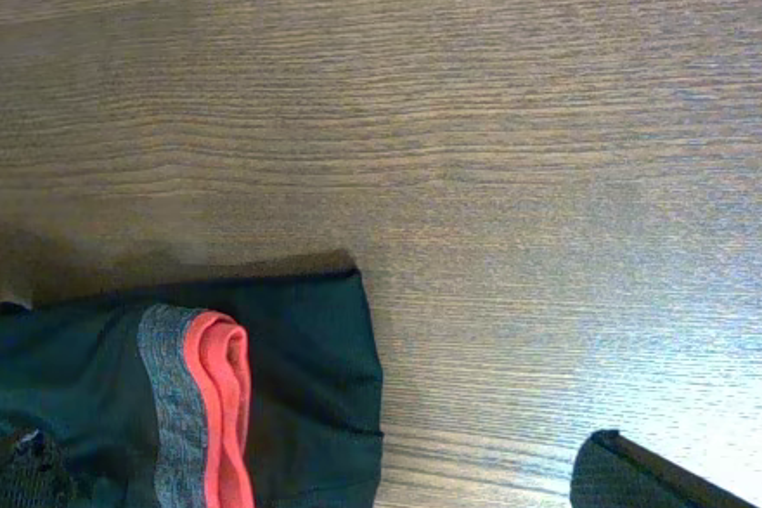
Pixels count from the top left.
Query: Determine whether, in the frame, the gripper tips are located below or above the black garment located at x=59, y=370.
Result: below
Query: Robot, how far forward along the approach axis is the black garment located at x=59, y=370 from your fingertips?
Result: 19.5cm
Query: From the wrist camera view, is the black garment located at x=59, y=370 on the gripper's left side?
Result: yes
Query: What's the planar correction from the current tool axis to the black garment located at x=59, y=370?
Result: left: 14.8cm, down: 12.4cm
